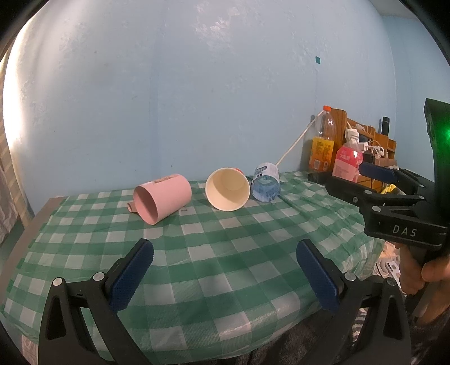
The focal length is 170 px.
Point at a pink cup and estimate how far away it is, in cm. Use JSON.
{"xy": [157, 199], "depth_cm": 25.9}
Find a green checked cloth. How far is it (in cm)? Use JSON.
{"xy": [224, 285], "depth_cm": 18.5}
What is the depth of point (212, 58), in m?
0.358
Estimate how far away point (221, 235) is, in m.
0.276
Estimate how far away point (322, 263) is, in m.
0.074
